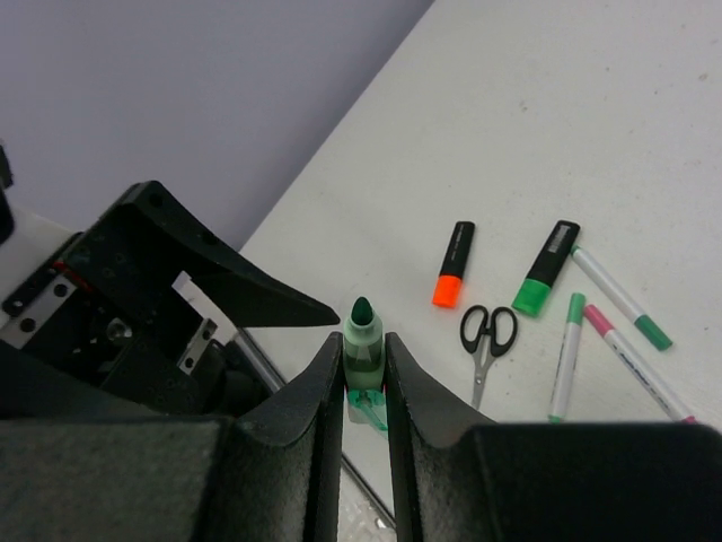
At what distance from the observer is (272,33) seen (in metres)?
0.67

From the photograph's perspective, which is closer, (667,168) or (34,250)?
(34,250)

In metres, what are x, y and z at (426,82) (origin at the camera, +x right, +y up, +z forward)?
(0.087, 0.296, 0.673)

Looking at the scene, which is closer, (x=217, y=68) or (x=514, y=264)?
(x=514, y=264)

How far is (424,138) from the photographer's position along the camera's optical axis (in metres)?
0.62

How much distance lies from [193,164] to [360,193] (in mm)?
268

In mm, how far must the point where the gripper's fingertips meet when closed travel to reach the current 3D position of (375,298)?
398

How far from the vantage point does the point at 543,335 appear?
0.42m

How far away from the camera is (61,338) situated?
0.20 metres

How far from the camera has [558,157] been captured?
0.49m

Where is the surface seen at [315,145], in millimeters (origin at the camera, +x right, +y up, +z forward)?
(-98, 238, 797)

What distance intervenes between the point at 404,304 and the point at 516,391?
0.16 metres

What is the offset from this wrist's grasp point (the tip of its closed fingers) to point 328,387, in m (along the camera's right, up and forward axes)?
(-0.008, -0.006, -0.052)

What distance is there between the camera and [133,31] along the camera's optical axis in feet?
1.86

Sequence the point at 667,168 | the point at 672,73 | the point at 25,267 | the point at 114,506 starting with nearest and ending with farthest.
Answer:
1. the point at 114,506
2. the point at 25,267
3. the point at 667,168
4. the point at 672,73

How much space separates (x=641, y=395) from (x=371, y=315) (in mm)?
336

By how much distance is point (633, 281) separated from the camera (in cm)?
39.7

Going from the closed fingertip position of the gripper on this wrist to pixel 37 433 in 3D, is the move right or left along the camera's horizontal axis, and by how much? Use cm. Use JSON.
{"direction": "left", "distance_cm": 2.4}

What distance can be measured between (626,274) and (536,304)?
0.08 meters

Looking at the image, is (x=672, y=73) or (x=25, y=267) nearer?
(x=25, y=267)

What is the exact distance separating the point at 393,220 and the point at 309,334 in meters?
0.18

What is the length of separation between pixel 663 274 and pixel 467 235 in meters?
0.19

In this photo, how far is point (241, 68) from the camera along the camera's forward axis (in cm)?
66.6

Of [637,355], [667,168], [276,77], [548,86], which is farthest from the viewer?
[276,77]

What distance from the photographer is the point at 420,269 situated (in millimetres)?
529

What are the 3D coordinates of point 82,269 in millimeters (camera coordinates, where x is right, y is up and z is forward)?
(-129, 4, 197)

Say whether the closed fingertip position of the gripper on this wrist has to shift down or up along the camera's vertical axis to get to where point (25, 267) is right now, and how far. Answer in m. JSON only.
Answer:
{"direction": "up", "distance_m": 0.023}
